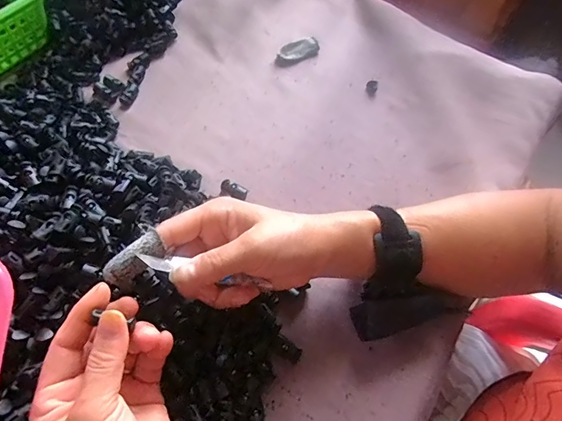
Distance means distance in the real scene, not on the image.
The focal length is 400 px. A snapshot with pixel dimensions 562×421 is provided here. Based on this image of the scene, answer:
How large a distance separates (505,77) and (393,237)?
32.1 centimetres

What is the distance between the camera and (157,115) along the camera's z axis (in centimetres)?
45.8

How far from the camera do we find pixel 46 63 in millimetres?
476

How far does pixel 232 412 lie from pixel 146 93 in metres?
0.356

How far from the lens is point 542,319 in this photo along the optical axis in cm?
40.0

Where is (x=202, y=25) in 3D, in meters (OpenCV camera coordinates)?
(-0.103, -0.243, 0.527)

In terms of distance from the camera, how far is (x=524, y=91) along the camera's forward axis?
0.494m

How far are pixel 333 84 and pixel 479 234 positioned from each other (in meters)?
0.265

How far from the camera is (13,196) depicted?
0.339 m

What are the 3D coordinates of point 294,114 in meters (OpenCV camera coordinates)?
(0.015, -0.111, 0.468)

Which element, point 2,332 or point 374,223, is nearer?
point 2,332

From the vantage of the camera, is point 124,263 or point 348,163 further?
point 348,163

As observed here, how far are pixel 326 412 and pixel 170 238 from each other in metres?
0.182

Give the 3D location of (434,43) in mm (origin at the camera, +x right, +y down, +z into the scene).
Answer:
(187, -205, 503)

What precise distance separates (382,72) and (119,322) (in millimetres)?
415

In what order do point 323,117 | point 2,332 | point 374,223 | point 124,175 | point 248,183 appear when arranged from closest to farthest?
1. point 2,332
2. point 374,223
3. point 124,175
4. point 248,183
5. point 323,117

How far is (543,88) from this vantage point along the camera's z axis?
1.656 ft

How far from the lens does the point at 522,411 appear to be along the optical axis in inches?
9.76

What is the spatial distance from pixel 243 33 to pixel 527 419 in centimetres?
49.6

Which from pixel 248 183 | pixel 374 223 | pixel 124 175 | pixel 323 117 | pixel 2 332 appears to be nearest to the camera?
pixel 2 332

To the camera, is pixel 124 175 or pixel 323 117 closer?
pixel 124 175

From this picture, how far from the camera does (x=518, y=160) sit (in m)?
0.458

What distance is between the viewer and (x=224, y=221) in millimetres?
287
